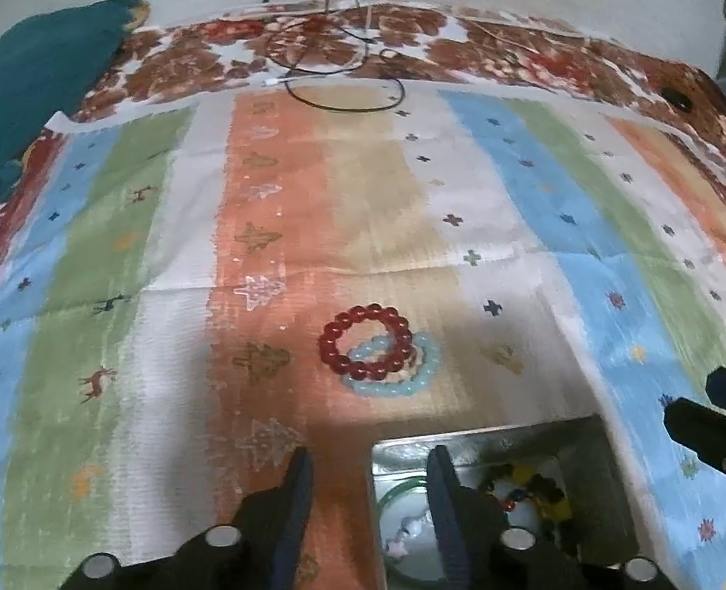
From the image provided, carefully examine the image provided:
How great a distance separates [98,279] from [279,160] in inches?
9.40

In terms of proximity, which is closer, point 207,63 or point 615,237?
point 615,237

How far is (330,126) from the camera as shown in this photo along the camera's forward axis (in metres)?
0.522

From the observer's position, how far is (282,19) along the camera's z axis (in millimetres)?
769

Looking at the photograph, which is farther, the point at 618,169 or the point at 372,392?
the point at 618,169

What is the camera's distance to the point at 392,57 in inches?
27.79

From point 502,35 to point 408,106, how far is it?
1.464 ft

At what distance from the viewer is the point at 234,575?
64 mm

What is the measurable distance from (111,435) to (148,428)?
0.031 metres

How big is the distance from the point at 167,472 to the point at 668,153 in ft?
3.002

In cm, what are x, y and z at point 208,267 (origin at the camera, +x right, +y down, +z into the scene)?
(-13.5, -2.7, 35.3)

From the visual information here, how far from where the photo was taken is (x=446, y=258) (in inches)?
14.81

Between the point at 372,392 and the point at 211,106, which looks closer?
the point at 372,392

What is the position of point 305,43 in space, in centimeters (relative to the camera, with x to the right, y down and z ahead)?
(-11.0, -49.6, 71.2)

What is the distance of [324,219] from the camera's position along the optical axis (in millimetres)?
404

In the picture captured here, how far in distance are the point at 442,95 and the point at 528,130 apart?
5.86 inches

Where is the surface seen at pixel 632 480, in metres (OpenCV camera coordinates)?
(0.200, 0.129, 0.240)

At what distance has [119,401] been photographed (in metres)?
0.266

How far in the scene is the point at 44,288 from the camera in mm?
339

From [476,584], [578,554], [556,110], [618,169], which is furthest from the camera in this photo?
[556,110]

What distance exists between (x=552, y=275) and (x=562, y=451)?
182 millimetres

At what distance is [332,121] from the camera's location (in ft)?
1.745

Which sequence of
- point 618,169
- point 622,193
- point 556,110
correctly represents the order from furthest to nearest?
point 556,110
point 618,169
point 622,193
